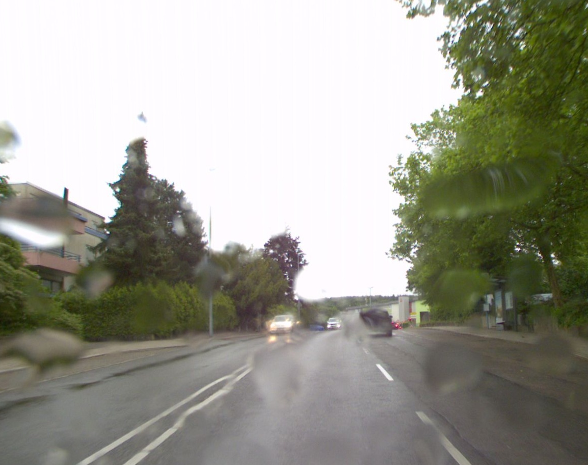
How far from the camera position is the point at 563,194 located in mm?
20330

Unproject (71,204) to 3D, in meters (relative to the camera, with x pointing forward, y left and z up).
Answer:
(38.72, 16.65, 1.92)

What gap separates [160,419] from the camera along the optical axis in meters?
6.40

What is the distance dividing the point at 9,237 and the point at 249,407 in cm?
1475

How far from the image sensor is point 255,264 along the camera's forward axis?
46.0m

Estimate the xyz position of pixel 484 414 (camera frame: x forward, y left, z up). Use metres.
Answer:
(6.37, -2.62, -2.44)

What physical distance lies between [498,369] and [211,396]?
693cm

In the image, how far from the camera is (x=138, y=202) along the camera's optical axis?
3035 centimetres

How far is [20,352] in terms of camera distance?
54.1ft

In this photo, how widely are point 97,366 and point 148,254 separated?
16.1 m

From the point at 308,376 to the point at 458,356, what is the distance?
626 cm

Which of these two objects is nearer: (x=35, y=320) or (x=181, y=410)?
(x=181, y=410)

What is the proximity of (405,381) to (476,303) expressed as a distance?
2985 cm

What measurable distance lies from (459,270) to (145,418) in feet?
107

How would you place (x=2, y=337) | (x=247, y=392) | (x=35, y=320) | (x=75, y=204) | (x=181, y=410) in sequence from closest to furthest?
(x=181, y=410) < (x=247, y=392) < (x=2, y=337) < (x=35, y=320) < (x=75, y=204)

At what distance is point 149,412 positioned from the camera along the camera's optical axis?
22.7ft

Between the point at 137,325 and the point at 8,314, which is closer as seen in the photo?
the point at 8,314

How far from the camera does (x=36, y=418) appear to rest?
22.5 feet

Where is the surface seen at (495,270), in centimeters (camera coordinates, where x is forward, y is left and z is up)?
(3135, -1307, -249)

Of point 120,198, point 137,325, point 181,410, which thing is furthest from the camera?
point 120,198

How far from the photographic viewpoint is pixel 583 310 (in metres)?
19.3

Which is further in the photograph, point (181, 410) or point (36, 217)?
point (36, 217)

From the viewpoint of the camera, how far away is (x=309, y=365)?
11949 millimetres
